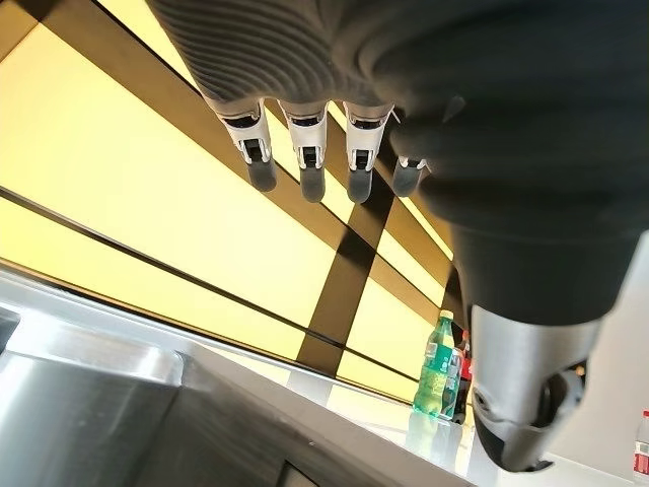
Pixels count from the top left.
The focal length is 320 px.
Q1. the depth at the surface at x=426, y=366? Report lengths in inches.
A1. 33.3 inches

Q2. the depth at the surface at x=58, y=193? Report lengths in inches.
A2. 19.3 inches

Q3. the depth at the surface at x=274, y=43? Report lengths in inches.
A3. 2.8 inches

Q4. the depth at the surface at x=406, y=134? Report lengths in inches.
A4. 2.7 inches

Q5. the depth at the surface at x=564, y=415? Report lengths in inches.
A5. 3.6 inches

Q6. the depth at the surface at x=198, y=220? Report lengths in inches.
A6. 25.3 inches

